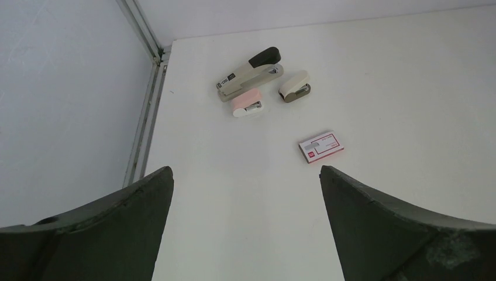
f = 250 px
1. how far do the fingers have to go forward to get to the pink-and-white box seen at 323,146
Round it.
19 cm
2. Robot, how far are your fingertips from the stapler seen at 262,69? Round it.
40 cm
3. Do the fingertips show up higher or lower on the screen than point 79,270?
higher
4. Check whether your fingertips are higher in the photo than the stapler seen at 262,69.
no
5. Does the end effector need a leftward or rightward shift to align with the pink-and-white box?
right
